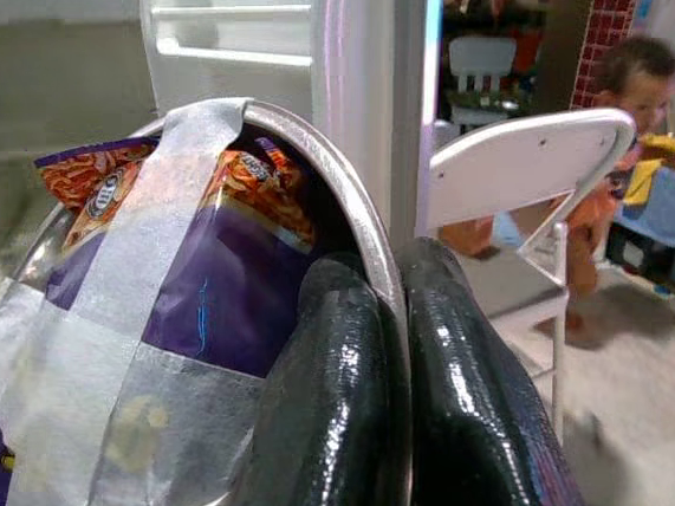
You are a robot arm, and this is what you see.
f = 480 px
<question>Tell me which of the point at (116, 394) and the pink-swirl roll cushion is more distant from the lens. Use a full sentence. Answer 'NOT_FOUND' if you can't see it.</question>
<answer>NOT_FOUND</answer>
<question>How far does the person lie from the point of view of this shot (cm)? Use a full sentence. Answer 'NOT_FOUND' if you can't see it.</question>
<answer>The depth at the person is 99.2cm.</answer>
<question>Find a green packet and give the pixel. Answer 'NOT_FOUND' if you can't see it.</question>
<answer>NOT_FOUND</answer>
